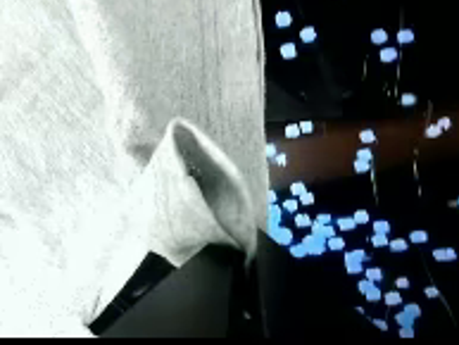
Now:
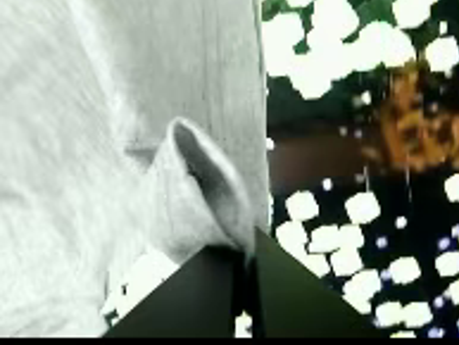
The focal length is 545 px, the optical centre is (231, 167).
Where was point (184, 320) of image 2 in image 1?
on the gripper
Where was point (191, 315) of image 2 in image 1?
on the gripper
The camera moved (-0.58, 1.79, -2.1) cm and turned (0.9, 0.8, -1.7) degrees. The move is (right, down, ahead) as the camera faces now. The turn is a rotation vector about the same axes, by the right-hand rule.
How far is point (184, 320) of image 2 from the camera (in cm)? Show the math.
Match in image 1: it moves with the camera, so can't triangulate
Depth ≈ 13.2 cm
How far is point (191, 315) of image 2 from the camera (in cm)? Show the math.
Match in image 1: it moves with the camera, so can't triangulate
Depth ≈ 13.4 cm
